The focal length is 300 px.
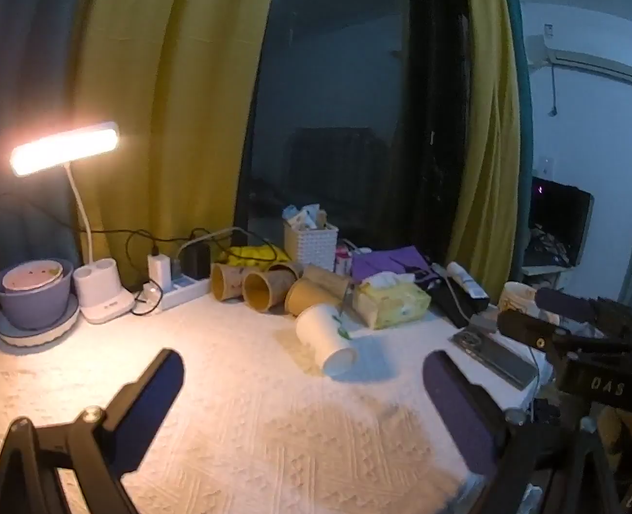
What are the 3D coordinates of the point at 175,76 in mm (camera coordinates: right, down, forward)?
(-240, -322, 410)

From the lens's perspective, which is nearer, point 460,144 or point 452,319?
point 452,319

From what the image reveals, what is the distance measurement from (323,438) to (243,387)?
0.393ft

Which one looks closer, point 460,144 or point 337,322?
point 337,322

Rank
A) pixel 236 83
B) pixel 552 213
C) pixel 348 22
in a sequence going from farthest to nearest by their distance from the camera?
1. pixel 552 213
2. pixel 348 22
3. pixel 236 83

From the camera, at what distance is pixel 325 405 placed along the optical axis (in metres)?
0.321

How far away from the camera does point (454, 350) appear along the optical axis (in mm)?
437

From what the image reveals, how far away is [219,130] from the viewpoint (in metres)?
0.503

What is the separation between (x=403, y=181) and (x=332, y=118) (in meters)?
0.494

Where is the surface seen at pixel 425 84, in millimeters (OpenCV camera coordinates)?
(475, -745, 1064)

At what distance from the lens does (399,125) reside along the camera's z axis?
1.171m

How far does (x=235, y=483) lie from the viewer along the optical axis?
0.204m

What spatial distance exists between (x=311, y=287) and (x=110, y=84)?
0.502 meters

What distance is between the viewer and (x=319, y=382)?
1.180ft

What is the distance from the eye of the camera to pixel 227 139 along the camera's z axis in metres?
0.520

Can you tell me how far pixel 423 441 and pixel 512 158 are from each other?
115.9cm

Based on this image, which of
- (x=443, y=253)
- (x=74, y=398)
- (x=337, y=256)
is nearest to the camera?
(x=74, y=398)

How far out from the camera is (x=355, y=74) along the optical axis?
0.884 meters

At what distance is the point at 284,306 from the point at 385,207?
902mm

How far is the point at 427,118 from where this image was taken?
107.3 cm

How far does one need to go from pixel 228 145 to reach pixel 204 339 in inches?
14.07

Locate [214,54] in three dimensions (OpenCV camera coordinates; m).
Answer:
(-0.178, -0.372, 0.427)

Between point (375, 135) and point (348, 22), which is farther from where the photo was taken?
point (375, 135)
